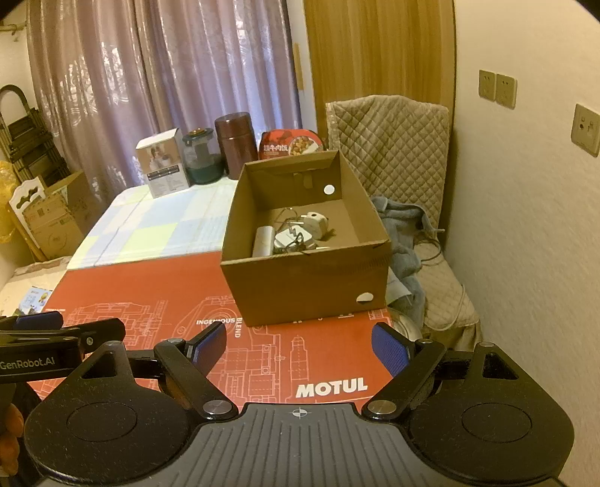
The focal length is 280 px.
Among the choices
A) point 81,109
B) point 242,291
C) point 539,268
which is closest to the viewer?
point 242,291

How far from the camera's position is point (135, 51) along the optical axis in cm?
114.2

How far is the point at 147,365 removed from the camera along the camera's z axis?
3.16 inches

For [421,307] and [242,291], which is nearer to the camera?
[242,291]

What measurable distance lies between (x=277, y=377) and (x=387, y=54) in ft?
3.040

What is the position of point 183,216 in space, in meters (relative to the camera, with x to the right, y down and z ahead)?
(-0.311, -0.117, 0.718)

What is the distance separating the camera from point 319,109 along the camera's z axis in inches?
31.83

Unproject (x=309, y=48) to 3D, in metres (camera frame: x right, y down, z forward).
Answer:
(0.035, -0.638, 0.675)

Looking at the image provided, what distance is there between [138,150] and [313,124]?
604 mm

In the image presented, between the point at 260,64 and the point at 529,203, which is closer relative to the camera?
the point at 529,203

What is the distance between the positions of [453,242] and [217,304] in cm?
95.5

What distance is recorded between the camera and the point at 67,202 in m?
1.053

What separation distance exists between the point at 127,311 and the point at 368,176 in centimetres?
79.7

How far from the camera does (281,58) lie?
1.323m

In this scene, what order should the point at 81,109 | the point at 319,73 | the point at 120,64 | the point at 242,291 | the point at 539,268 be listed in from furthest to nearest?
the point at 81,109
the point at 120,64
the point at 319,73
the point at 539,268
the point at 242,291

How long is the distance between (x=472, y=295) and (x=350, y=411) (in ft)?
3.525

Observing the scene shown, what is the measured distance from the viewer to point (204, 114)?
1.513 m

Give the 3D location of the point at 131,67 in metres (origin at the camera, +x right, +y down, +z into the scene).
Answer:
(-1.043, -1.206, 1.221)

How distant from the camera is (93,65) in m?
1.130

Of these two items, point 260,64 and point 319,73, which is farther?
point 260,64

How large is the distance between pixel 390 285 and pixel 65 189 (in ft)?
4.974

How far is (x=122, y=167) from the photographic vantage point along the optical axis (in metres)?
1.673

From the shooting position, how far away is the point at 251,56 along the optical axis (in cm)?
127.7
